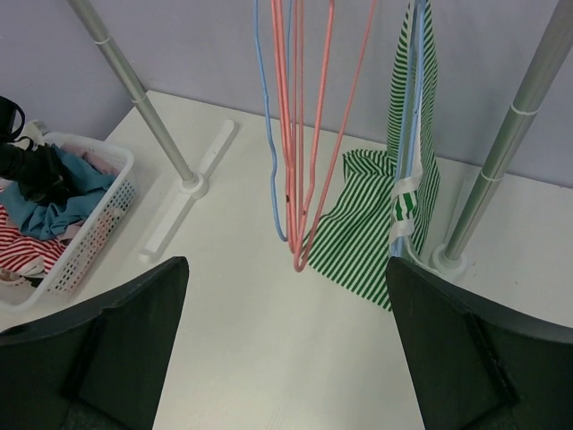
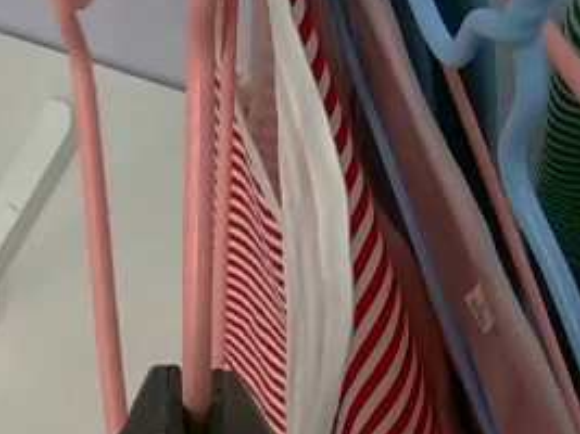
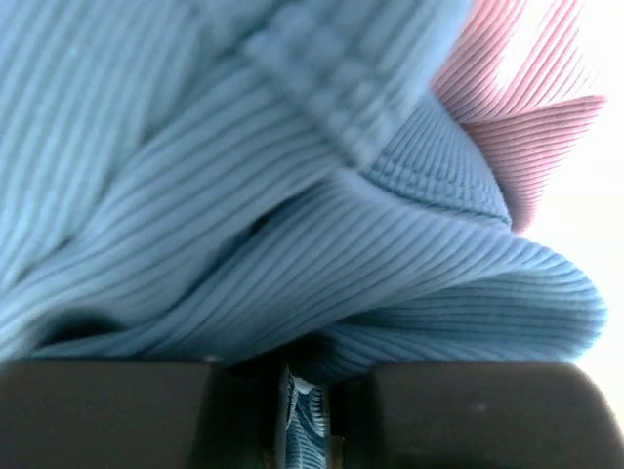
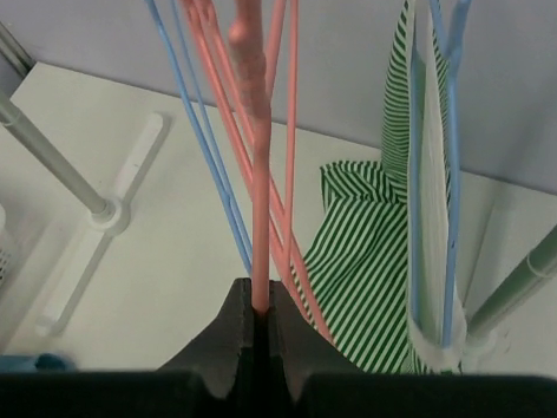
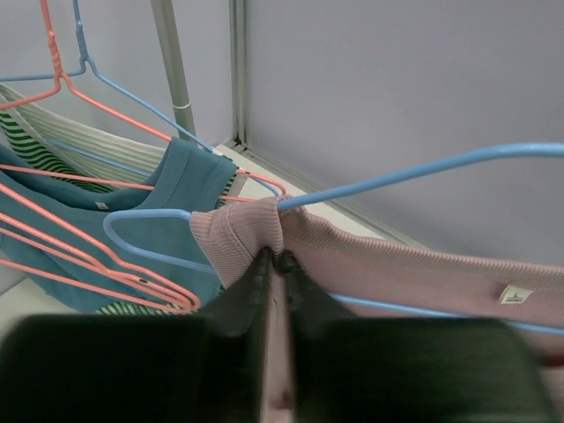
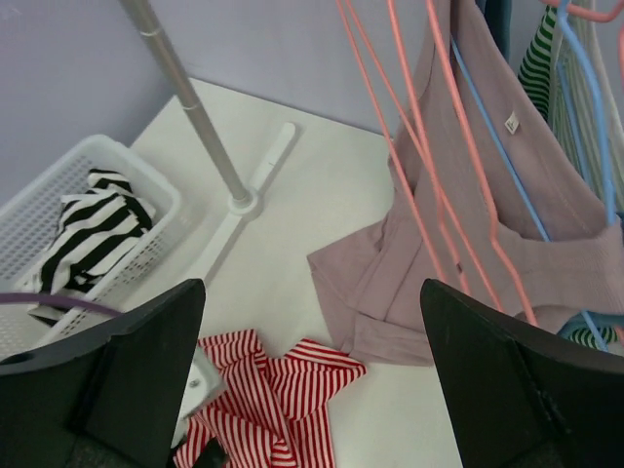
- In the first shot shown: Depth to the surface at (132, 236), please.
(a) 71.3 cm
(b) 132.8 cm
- (a)
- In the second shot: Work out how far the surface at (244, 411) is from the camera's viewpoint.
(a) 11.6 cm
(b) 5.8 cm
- (a)
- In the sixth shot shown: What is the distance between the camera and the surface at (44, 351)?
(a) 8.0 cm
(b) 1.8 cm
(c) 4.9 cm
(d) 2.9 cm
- (a)
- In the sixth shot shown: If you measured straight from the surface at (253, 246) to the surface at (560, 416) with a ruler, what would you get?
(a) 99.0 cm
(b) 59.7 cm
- (b)
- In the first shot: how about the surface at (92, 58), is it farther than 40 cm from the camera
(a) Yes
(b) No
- (a)
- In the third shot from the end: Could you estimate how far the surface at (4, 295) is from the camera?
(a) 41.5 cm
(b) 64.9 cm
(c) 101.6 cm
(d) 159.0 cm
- (b)
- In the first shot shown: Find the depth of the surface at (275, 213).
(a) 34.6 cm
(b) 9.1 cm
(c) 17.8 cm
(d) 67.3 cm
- (d)
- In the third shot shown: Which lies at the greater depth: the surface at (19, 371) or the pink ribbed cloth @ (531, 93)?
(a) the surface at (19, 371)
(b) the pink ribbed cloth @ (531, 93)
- (b)
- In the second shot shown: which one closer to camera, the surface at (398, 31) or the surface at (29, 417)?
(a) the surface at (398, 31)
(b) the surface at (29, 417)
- (a)
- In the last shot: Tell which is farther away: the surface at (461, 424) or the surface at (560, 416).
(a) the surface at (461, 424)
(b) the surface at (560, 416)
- (a)
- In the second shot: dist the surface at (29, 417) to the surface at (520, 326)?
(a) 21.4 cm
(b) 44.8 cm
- (b)
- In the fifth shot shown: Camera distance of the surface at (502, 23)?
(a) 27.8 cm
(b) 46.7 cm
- (b)
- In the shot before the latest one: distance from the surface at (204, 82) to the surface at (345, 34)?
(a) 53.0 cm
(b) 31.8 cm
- (b)
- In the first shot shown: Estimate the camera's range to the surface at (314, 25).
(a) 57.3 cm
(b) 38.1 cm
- (a)
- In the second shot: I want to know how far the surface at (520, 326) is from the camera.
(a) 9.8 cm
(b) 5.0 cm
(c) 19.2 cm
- (c)
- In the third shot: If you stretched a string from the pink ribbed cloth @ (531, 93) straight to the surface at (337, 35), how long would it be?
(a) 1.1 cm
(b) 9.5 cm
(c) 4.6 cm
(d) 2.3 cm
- (b)
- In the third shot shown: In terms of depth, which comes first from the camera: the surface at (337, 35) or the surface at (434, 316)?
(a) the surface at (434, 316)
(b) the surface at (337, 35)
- (b)
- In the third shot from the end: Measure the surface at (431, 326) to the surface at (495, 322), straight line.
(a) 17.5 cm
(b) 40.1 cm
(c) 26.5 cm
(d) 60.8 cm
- (c)
